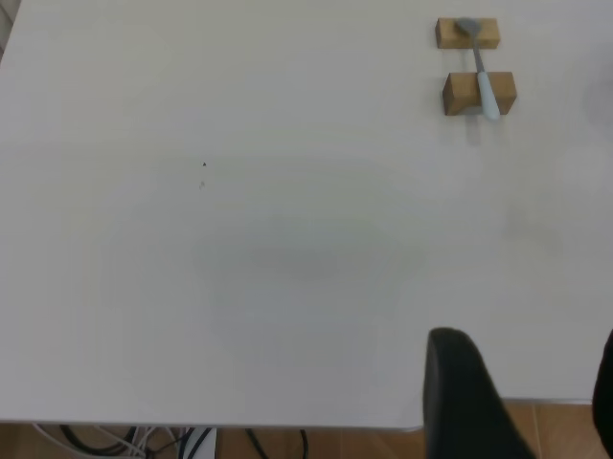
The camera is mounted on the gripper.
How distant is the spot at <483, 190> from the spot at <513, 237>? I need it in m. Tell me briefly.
They're about 0.053 m apart.
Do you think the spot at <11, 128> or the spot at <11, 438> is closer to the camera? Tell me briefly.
I'd say the spot at <11, 128>.
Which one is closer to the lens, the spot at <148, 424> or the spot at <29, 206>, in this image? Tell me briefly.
Pretty sure it's the spot at <148, 424>.
